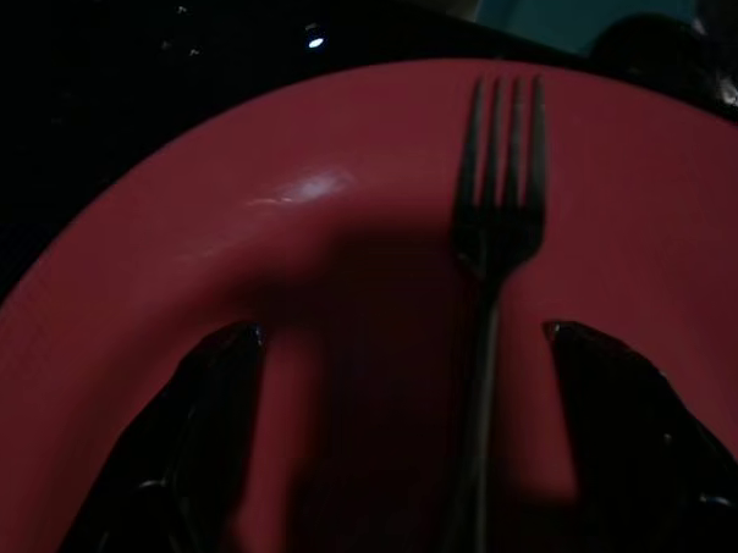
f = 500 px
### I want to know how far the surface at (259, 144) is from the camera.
Approximately 5.3 in.

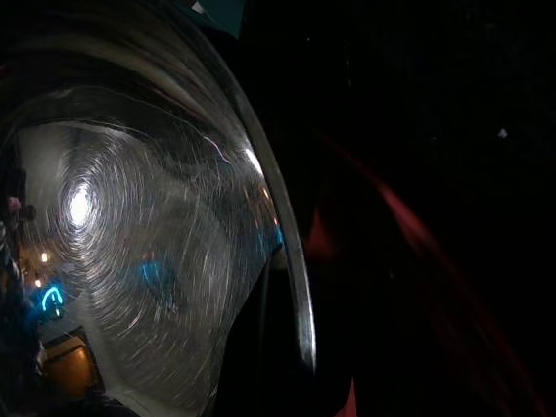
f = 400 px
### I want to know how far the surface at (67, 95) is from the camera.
Approximately 5.3 in.

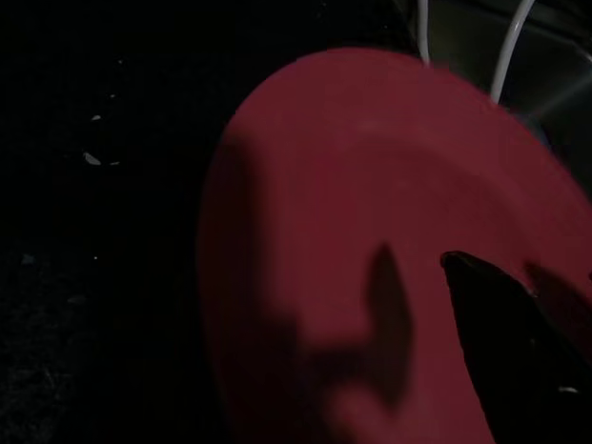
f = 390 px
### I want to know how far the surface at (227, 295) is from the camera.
Approximately 3.5 in.

